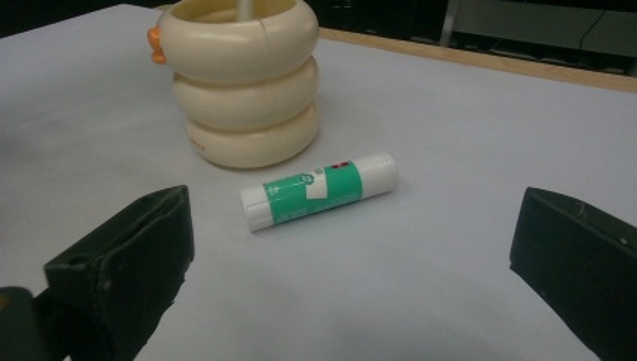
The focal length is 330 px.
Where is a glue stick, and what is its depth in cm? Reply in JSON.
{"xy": [289, 199], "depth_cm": 18.5}
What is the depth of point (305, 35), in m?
0.192
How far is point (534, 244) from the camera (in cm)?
7.7
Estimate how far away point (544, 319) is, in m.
0.153
